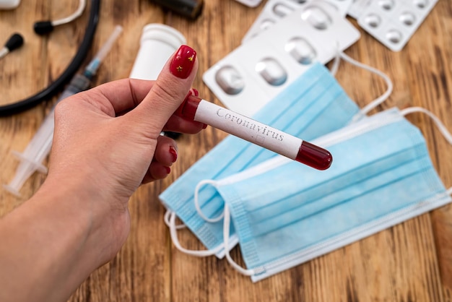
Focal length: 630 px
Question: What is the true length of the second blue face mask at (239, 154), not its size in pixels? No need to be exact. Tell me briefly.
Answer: It measures roughly 0.19 m.

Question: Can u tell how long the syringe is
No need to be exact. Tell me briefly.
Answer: Best guess, 0.16 m.

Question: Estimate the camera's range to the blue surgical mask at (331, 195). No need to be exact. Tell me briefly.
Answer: Somewhere near 0.51 m.

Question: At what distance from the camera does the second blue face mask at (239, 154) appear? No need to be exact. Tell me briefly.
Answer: Somewhere near 0.52 m.

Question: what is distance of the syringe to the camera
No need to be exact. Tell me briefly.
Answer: 0.52 m or so.

